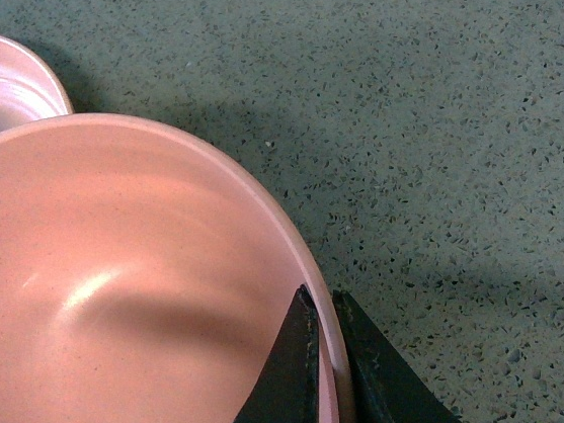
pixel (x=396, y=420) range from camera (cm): 6.1
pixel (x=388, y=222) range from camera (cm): 16.7
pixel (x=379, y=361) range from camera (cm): 7.3
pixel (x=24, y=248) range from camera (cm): 13.0
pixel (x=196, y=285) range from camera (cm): 13.3
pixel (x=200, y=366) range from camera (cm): 13.0
